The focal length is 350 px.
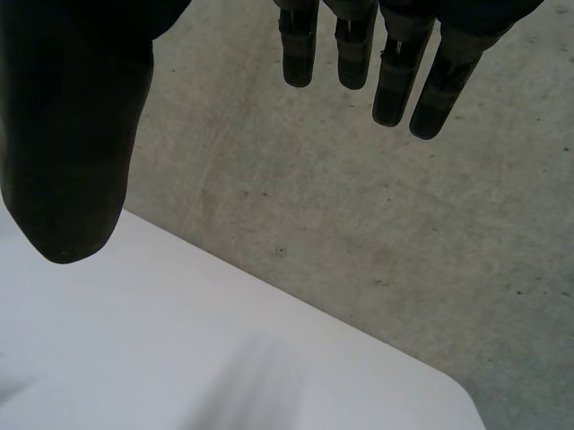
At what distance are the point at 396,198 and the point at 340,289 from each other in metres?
0.212

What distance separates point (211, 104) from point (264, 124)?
11.6cm

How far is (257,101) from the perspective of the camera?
0.682 meters

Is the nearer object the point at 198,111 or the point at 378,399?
the point at 378,399

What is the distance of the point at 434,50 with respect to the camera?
605 mm

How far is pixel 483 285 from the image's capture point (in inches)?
25.66

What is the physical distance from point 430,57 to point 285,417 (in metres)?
0.600

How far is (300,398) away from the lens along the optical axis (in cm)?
44.6

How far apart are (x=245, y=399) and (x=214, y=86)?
0.556m

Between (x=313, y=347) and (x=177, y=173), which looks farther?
(x=177, y=173)

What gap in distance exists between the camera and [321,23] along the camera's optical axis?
636 millimetres

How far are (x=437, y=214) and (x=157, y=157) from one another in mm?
571

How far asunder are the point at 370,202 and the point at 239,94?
1.077 ft

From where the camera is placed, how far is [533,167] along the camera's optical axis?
1.980 ft

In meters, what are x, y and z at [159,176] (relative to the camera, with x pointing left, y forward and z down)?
(0.266, 0.752, -0.075)

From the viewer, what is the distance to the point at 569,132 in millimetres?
584

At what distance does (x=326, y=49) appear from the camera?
0.641m

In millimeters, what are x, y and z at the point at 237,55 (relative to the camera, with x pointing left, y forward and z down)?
(89, 676, -300)

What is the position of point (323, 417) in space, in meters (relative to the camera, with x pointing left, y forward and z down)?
(-0.049, 0.433, 0.253)

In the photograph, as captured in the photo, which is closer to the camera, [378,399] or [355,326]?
[378,399]

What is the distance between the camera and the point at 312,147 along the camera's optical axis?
67.5 cm
